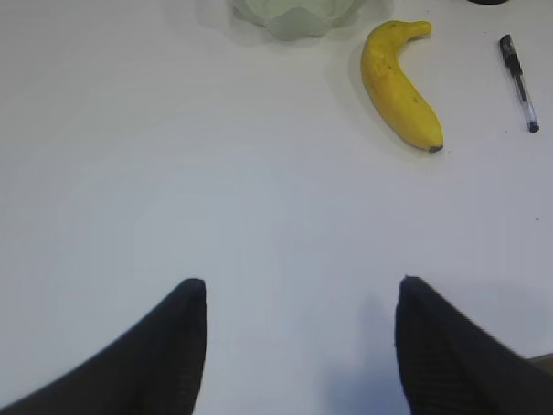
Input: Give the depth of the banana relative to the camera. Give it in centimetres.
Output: 43.3
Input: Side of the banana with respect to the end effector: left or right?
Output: right
